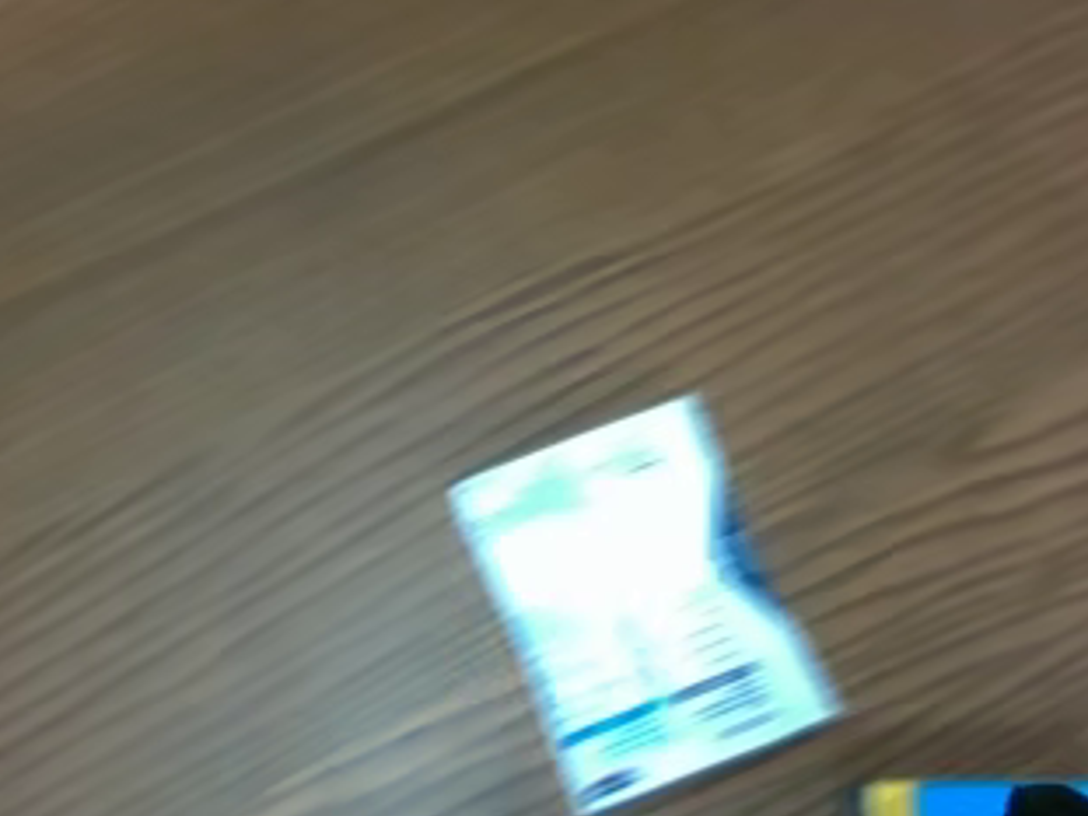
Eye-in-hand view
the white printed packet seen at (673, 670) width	7.7 centimetres
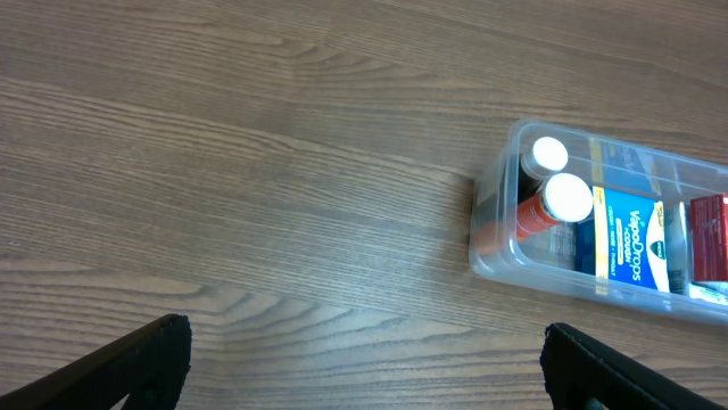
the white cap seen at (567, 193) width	3.5 centimetres
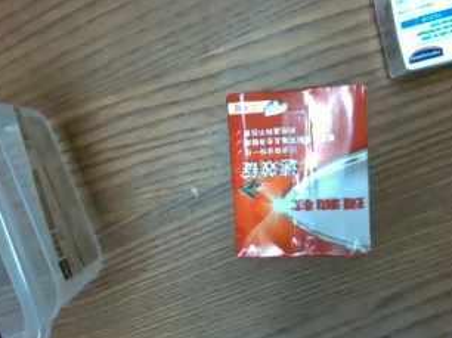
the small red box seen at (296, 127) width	6.8 centimetres
